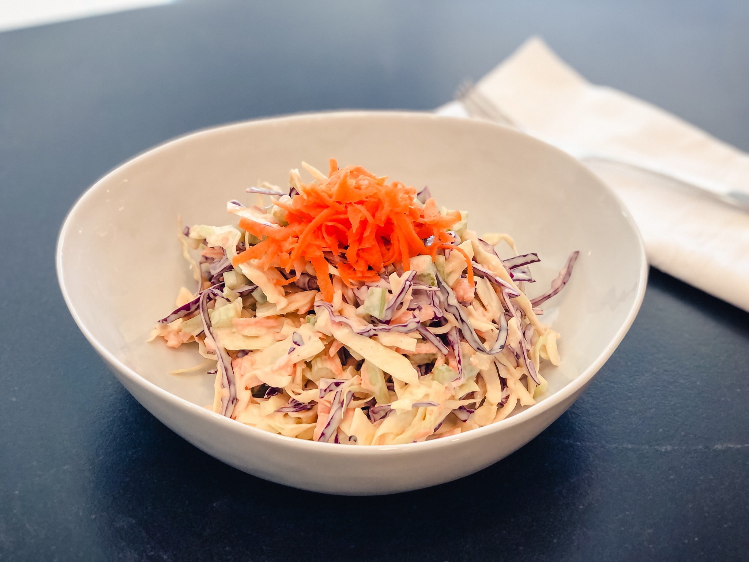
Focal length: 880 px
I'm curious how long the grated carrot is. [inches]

3.1

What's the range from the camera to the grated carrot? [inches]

11.8

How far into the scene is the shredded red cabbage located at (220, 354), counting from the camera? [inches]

11.9

